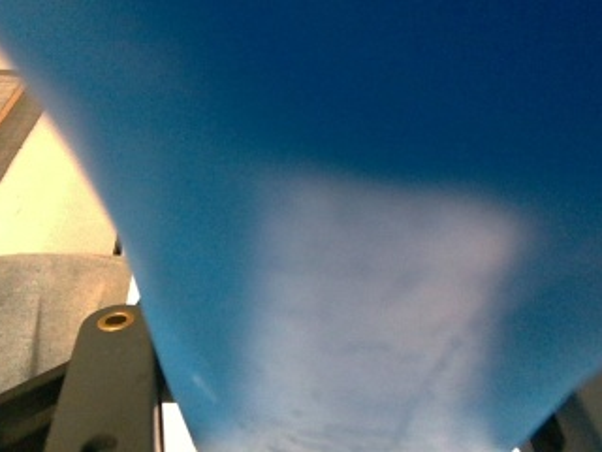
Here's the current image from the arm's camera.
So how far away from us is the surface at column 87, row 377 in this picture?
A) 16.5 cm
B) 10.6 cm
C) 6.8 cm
C)

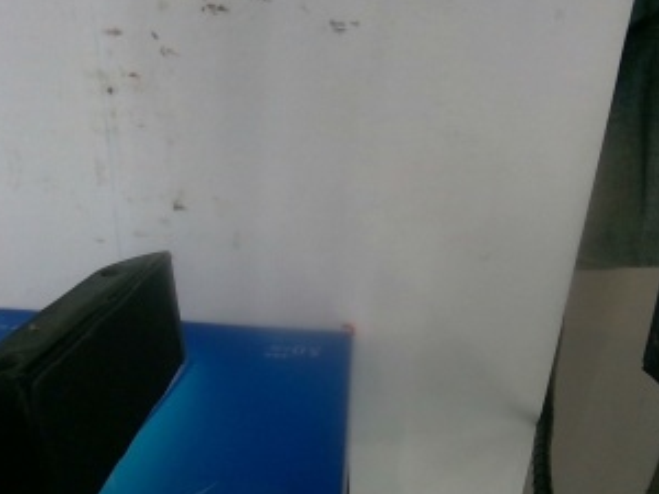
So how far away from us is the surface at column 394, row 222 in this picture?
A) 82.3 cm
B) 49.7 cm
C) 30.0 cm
C)

